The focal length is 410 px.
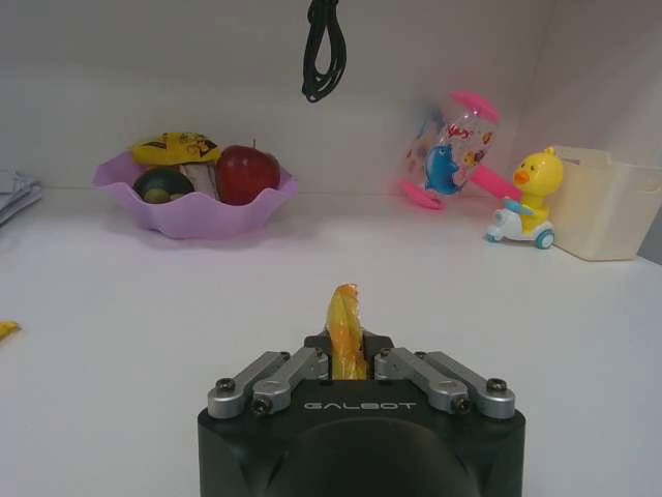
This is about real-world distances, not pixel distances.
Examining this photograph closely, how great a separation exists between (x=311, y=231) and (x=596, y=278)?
13.01 inches

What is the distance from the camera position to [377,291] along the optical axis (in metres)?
0.368

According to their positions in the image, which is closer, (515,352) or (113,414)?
(113,414)

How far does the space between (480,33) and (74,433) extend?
689mm

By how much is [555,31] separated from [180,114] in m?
0.585

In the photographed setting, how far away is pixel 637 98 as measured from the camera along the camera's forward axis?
52.3 centimetres

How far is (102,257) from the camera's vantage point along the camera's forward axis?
36.7 cm

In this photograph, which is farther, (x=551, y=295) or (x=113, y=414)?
(x=551, y=295)

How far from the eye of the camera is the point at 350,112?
1.971 ft

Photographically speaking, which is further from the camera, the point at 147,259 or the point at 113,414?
the point at 147,259

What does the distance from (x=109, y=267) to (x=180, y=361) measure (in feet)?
0.482

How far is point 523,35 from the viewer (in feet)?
2.081

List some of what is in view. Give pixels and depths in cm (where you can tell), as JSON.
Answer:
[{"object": "purple fruit bowl", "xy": [190, 192]}, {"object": "beige bin", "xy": [609, 201], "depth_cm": 46.8}, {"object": "duck toy", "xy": [537, 186], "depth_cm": 49.1}]

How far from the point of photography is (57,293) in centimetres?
30.6

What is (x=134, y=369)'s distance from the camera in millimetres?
245

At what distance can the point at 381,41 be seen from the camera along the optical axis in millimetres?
571

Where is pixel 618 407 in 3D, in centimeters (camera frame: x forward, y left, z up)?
(26.4, -19.2, -10.3)

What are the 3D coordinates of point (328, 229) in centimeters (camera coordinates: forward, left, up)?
(49.9, -0.3, 2.7)
